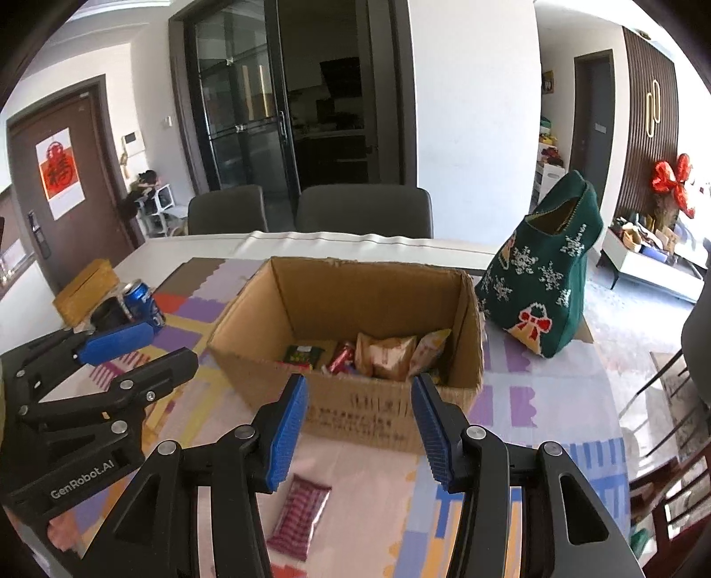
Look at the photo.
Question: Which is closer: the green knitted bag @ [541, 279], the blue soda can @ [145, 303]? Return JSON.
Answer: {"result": "green knitted bag"}

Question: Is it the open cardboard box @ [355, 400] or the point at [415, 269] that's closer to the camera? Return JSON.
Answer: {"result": "open cardboard box @ [355, 400]"}

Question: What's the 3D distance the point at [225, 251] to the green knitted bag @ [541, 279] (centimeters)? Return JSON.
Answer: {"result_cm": 74}

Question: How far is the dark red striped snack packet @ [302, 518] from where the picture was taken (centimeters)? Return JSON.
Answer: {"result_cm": 22}

